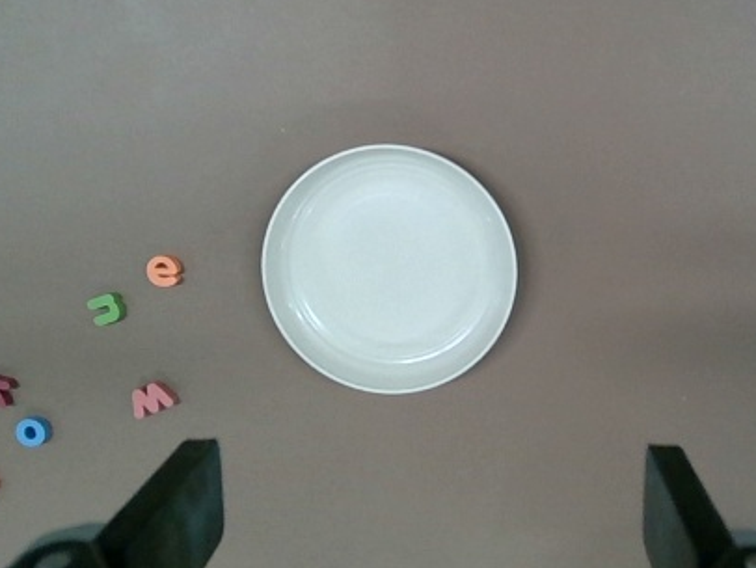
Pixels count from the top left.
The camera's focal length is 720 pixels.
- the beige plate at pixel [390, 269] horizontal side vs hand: left
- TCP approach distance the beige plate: 414 mm
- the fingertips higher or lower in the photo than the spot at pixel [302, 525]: higher
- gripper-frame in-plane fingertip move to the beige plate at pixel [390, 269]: left by 63 mm, down by 45 mm
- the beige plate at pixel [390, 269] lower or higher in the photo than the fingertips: higher
